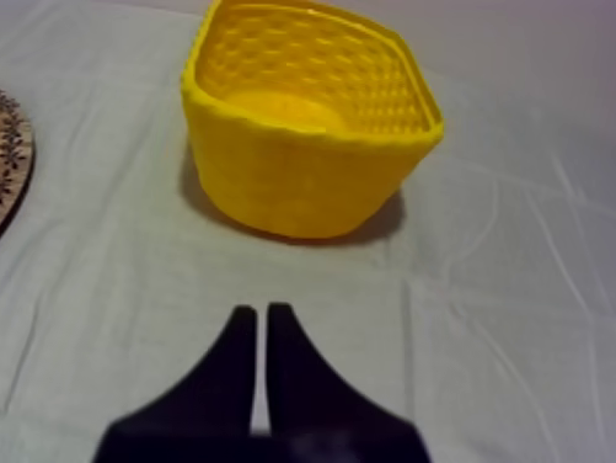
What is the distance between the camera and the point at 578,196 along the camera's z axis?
514 mm

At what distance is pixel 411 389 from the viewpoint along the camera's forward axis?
294 mm

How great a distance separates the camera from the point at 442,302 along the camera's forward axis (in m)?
0.350

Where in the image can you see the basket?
(310, 116)

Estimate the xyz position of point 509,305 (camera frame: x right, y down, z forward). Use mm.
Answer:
(165, 60, 364)

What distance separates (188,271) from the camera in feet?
1.032

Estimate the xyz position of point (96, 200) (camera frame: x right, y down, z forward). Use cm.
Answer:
(-15.9, -2.4, 33.5)

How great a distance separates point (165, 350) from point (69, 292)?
0.075 metres

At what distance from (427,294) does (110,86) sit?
1.165 ft

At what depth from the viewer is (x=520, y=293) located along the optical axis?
37.7 cm

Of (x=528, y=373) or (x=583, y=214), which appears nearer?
(x=528, y=373)

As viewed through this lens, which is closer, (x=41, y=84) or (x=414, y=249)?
(x=414, y=249)

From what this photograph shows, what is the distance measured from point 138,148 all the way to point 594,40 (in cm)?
64.3

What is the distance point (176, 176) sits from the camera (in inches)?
14.61

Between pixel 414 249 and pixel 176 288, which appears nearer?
pixel 176 288

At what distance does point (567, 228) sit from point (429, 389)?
278mm

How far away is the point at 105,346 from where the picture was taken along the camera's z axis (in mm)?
262

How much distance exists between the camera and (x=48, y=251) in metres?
0.294
